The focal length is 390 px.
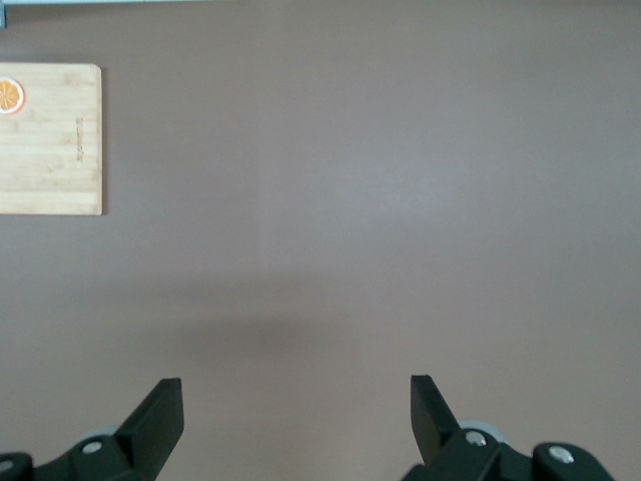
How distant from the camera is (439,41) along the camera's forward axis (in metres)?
0.613

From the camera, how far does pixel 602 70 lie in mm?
610

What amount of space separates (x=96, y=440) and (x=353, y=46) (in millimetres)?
637

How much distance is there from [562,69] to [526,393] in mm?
526

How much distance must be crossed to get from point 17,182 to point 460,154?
2.350 ft

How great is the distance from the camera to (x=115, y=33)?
623 millimetres

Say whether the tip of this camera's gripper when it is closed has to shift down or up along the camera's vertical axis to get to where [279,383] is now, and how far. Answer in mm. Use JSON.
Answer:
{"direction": "down", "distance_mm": 174}

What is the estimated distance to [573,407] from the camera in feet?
2.077

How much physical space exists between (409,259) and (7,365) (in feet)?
2.281

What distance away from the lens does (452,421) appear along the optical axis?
0.378 feet

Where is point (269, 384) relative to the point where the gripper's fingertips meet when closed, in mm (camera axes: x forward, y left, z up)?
(478, 77, -176)

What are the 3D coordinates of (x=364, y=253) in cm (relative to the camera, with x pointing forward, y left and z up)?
(62.9, -6.6, -1.8)

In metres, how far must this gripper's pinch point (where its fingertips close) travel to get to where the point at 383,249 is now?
0.480

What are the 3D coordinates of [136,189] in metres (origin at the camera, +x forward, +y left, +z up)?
(0.632, 0.305, 0.086)

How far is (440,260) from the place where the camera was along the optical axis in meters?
0.628

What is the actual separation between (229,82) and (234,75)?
1.4 cm

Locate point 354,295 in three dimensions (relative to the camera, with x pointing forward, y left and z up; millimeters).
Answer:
(633, -50, -86)

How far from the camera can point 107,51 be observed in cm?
62.4

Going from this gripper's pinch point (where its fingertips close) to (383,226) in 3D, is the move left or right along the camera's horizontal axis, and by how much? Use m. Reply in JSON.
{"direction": "right", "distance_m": 0.108}

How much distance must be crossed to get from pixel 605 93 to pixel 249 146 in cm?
57.4

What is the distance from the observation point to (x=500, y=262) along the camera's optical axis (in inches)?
24.63

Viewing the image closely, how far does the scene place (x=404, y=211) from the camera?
0.625 metres
